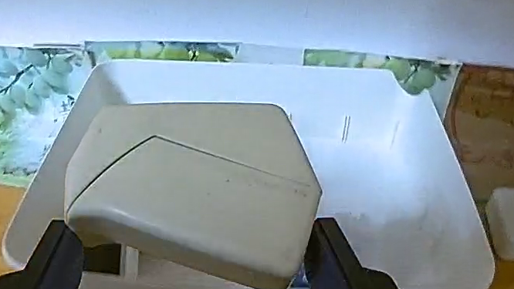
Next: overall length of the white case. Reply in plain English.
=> It's about 6.1 cm long.
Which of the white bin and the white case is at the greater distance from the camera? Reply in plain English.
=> Farther: the white bin
